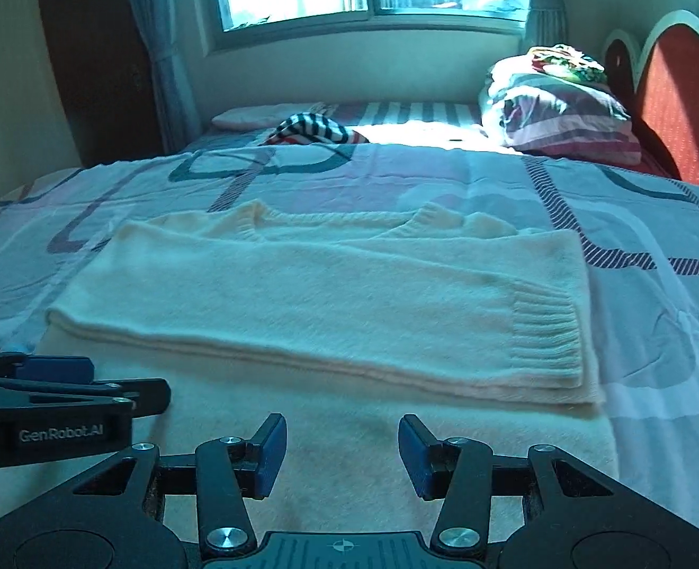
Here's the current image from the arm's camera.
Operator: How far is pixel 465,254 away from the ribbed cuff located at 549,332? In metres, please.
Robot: 0.088 metres
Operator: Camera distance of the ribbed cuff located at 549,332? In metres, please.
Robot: 0.193 metres
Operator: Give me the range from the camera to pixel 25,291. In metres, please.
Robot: 0.316 metres
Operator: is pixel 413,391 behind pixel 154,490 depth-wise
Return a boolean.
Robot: True
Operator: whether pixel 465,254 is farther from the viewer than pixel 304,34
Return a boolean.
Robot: False
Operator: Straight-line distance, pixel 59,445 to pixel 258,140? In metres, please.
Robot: 1.559 metres
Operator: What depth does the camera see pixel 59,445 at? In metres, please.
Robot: 0.102 metres
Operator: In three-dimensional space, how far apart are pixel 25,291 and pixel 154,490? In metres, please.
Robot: 0.395 metres
